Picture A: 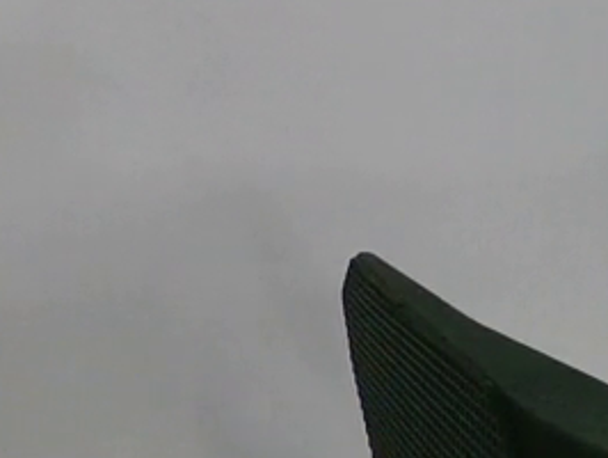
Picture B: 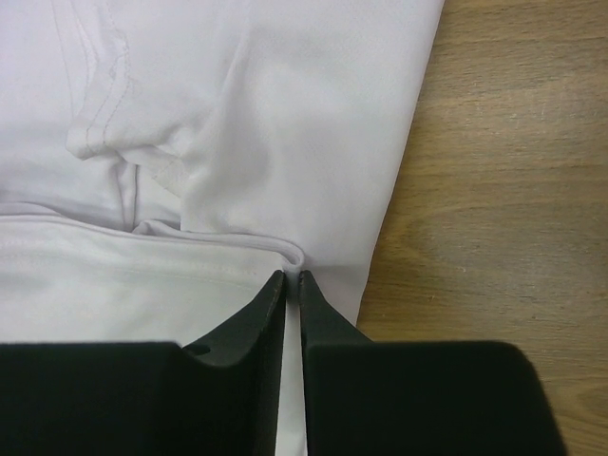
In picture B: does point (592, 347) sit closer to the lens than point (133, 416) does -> No
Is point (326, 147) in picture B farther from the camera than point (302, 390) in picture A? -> No
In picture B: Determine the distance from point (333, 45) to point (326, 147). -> 38 mm
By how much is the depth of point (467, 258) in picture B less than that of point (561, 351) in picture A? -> 155 mm
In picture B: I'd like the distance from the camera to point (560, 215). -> 143 mm
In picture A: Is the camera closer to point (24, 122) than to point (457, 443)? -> No
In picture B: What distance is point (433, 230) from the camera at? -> 157 mm
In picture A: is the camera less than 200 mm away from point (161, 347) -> No
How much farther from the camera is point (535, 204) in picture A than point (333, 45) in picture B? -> 167 mm
